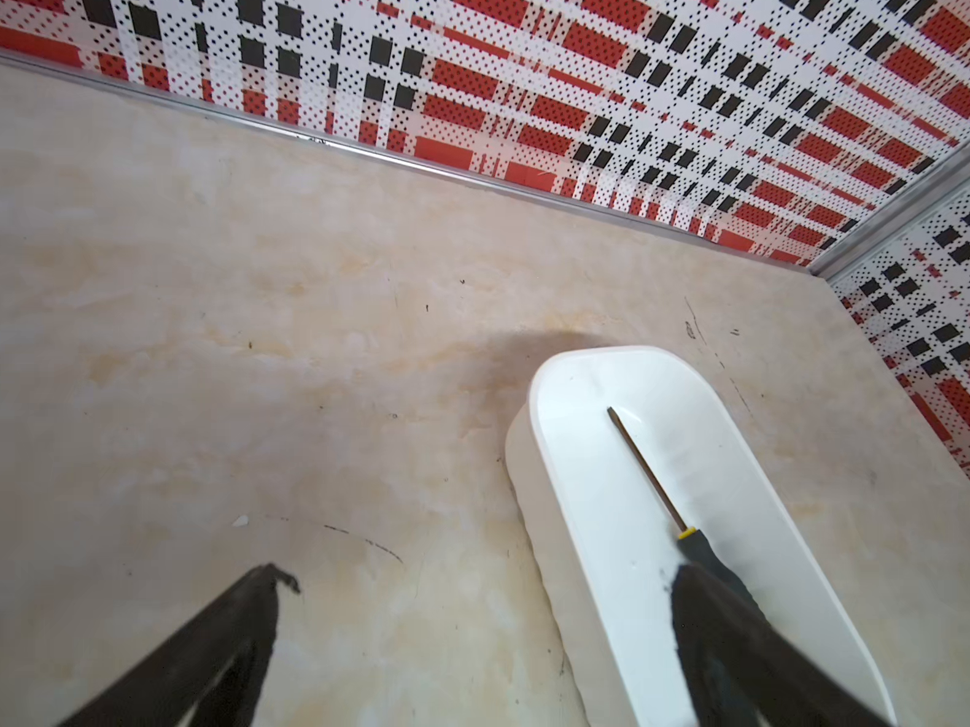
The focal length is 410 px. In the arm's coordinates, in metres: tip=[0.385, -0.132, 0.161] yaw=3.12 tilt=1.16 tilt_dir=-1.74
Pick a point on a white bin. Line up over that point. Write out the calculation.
White bin: pixel (599, 526)
Where the gripper would land: (372, 653)
Offset right in the picture ≈ 0.144 m
Offset up in the picture ≈ 0.069 m
Picture right, in the arm's axes = (cos(yaw), sin(yaw)) = (cos(3.12), sin(3.12)) = (-1.000, 0.022)
Picture up, in the arm's axes = (-sin(yaw), cos(yaw)) = (-0.022, -1.000)
Move = offset right × picture right + offset up × picture up = 0.144 × (-1.000, 0.022) + 0.069 × (-0.022, -1.000) = (-0.146, -0.066) m
New position = tip + move = (0.385, -0.132) + (-0.146, -0.066) = (0.239, -0.198) m
Length of the move = √((-0.146)² + (-0.066)²) = 0.160 m
Lined up to begin with (within 0.02 m)? 0.160 ≥ 0.02, so no
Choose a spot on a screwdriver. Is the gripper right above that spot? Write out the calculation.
Screwdriver: pixel (694, 544)
Where the gripper would land: (372, 653)
Offset right in the picture ≈ 0.219 m
Offset up in the picture ≈ 0.063 m
Picture right, in the arm's axes = (cos(yaw), sin(yaw)) = (cos(3.12), sin(3.12)) = (-1.000, 0.022)
Picture up, in the arm's axes = (-sin(yaw), cos(yaw)) = (-0.022, -1.000)
Move = offset right × picture right + offset up × picture up = 0.219 × (-1.000, 0.022) + 0.063 × (-0.022, -1.000) = (-0.220, -0.058) m
New position = tip + move = (0.385, -0.132) + (-0.220, -0.058) = (0.165, -0.190) m
Length of the move = √((-0.220)² + (-0.058)²) = 0.228 m
Lined up (within 0.02 m)? 0.228 ≥ 0.02, so no
